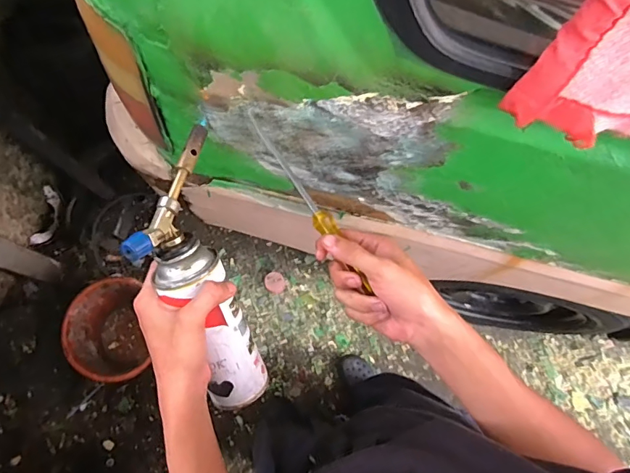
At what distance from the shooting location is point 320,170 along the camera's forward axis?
57.7 cm

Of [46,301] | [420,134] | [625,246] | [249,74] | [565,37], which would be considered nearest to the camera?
[565,37]

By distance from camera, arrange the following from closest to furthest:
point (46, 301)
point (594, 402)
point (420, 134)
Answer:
1. point (420, 134)
2. point (46, 301)
3. point (594, 402)

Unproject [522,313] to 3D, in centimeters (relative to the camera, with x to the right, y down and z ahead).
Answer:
(55.0, 20.4, 128.3)

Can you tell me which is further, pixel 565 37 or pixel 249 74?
pixel 249 74

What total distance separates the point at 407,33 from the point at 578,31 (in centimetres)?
10.9

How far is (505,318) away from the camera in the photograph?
1338 millimetres

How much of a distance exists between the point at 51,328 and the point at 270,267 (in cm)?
67.2

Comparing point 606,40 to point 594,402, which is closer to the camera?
point 606,40

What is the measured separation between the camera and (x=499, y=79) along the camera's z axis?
1.212ft

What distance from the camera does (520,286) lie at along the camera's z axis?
2.900ft

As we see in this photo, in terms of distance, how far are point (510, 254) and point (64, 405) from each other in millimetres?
1271

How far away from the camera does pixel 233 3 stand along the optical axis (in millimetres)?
338

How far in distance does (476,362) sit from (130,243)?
32.1 cm

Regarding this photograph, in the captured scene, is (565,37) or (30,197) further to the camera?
(30,197)

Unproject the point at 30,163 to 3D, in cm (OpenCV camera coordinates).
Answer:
(-84.1, -21.6, 130.6)

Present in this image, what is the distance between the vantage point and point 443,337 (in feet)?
1.39

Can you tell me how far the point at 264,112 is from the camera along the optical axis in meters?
0.46

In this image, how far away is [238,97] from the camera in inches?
17.45

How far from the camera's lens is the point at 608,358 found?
1.50 metres

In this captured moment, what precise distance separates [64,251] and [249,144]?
45.60 inches

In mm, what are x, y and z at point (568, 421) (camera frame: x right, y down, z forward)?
(227, 167, 437)

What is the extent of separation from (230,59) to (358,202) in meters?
0.31
